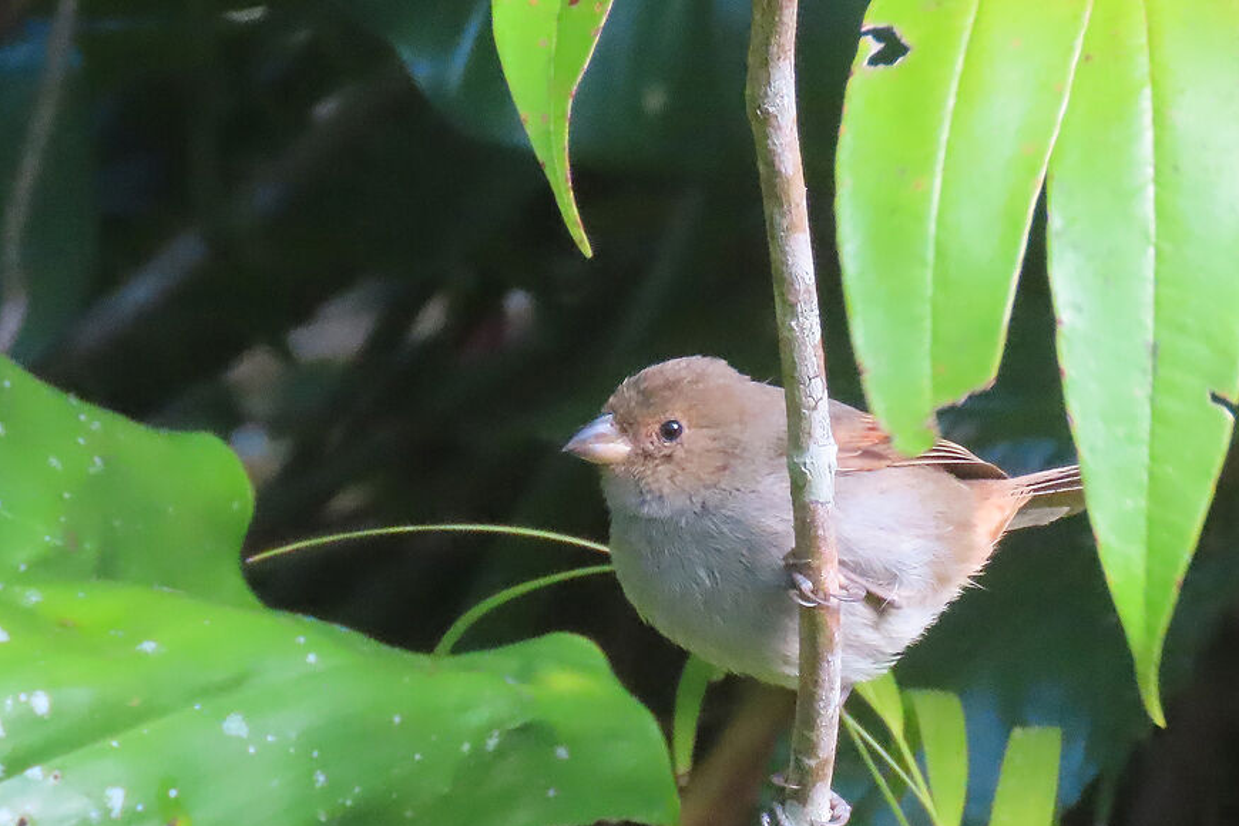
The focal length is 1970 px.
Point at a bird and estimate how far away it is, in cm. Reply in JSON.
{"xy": [744, 523], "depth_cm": 35.7}
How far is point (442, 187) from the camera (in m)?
0.50
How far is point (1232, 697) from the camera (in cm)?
49.1
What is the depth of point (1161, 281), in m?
0.26
